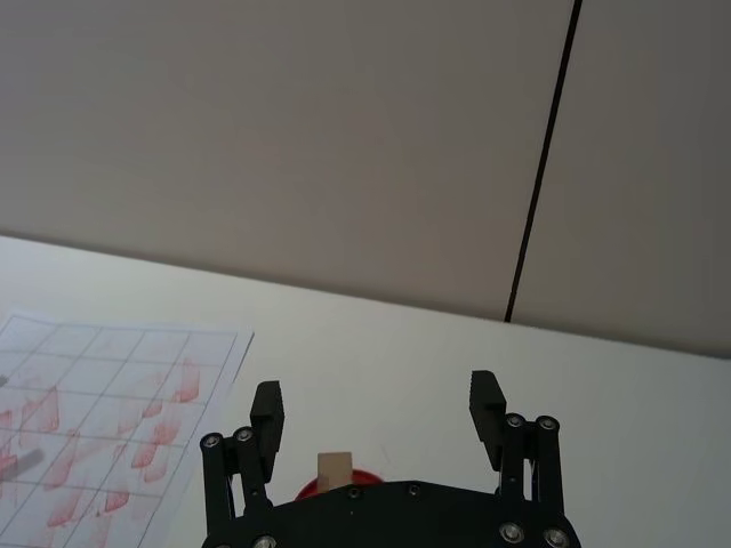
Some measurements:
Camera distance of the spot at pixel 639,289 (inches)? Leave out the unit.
13.5
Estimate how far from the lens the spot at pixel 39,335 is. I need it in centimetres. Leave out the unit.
34.8
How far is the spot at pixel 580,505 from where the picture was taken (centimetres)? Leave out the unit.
26.1
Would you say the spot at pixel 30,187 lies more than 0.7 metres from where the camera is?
no
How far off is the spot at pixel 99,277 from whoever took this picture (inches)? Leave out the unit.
15.8
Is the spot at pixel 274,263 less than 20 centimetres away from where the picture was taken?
no
